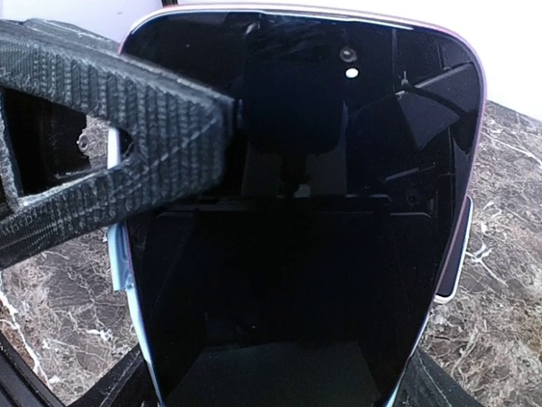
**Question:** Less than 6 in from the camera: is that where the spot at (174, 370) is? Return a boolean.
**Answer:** true

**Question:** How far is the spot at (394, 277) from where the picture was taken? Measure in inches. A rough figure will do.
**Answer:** Around 3 in.

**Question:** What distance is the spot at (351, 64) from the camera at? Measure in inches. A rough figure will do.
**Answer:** That's 2 in.

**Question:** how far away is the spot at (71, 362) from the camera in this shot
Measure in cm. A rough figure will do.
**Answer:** 26 cm from the camera.

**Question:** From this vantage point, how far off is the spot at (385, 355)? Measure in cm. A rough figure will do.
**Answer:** I'd estimate 8 cm.

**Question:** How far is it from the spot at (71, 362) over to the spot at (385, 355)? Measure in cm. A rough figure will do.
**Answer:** Estimated: 31 cm.

